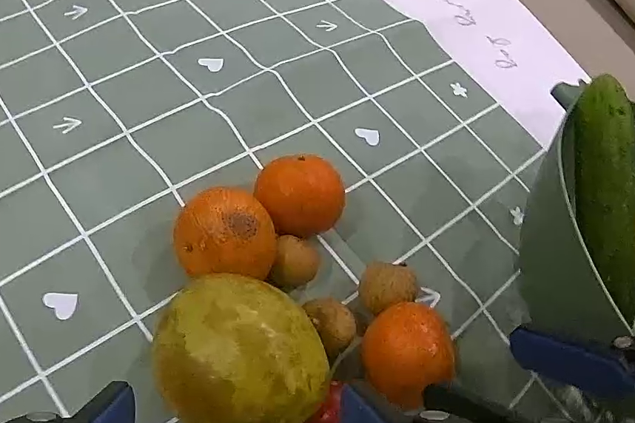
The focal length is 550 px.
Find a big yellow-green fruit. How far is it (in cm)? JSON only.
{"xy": [240, 362], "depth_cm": 18.3}
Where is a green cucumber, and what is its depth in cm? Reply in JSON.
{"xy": [605, 135], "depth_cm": 23.2}
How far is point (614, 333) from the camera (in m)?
0.193
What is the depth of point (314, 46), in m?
0.349
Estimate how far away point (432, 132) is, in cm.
33.1
